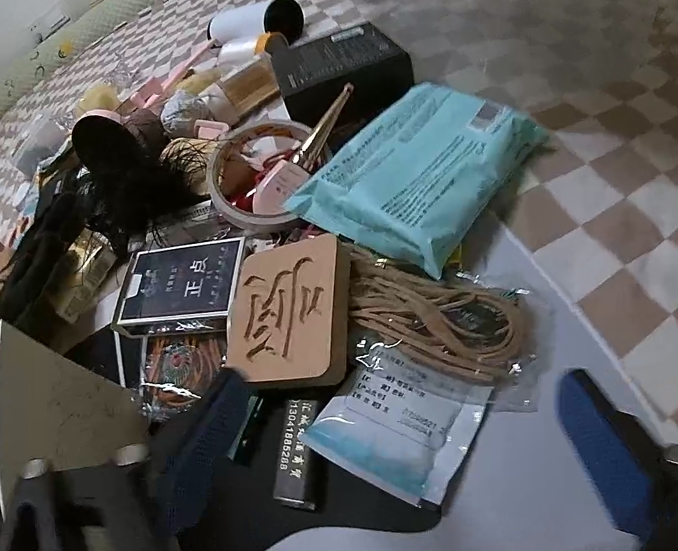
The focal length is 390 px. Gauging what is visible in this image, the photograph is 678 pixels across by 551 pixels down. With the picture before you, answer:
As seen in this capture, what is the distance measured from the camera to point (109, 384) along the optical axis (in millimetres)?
210

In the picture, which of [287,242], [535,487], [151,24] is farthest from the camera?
[151,24]

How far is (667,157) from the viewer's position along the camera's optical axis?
189mm

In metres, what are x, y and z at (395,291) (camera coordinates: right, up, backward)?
(0.028, -0.008, -0.198)

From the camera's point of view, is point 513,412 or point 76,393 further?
point 76,393

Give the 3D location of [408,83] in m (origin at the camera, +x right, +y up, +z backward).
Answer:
(0.049, 0.146, -0.272)

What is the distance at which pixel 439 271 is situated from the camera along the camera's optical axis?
19.0 cm

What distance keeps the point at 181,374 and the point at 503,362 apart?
18.4 cm

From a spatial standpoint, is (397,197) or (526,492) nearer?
(526,492)

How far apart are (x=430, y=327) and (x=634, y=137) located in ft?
0.67

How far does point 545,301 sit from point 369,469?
118 millimetres

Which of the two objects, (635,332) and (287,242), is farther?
(287,242)

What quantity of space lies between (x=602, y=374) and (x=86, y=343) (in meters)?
0.36

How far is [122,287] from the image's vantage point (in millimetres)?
251

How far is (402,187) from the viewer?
212 millimetres

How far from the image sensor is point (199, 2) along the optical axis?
0.62m

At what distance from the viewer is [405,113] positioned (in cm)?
23.9

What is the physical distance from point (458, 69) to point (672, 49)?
0.23 metres

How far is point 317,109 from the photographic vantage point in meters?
0.28

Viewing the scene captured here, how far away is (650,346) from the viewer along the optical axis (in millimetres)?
143

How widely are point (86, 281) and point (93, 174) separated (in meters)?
0.10

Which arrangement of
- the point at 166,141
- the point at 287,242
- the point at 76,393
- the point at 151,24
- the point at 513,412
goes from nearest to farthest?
the point at 513,412
the point at 76,393
the point at 287,242
the point at 166,141
the point at 151,24

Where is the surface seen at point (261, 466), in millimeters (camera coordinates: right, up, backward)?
(-44, -101, -191)
